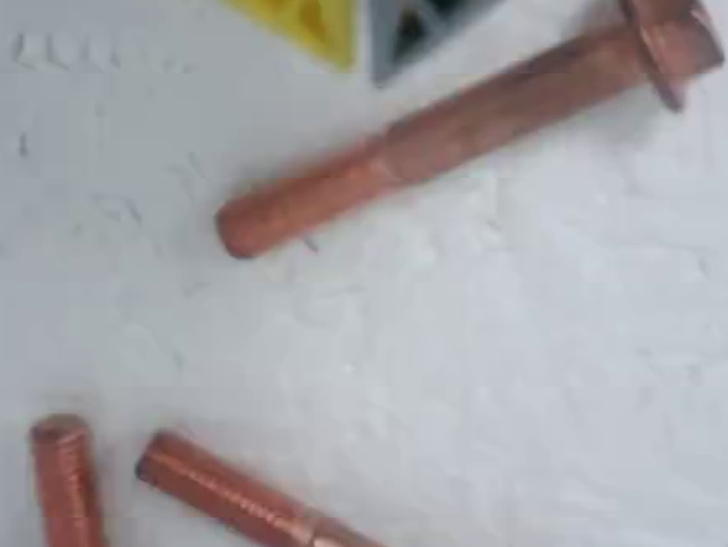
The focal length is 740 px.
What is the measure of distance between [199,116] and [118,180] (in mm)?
28

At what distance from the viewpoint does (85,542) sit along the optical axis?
18.5cm

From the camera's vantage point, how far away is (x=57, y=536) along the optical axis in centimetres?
18.4

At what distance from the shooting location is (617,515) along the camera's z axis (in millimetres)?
191

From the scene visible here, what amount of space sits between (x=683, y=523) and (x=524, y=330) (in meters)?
0.059

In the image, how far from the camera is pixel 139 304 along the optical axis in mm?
194

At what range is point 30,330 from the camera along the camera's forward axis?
19.6 cm

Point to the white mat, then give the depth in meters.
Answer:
(568, 379), 0.190 meters

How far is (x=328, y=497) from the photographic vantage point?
7.59 inches

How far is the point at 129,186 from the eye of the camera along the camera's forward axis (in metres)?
0.193

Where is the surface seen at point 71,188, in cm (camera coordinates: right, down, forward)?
(-7.8, -2.2, 19.4)

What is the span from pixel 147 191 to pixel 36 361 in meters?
0.053

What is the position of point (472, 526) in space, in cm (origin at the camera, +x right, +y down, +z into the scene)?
(2.7, 6.3, 19.1)

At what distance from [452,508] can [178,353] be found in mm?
80

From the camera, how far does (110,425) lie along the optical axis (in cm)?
19.5
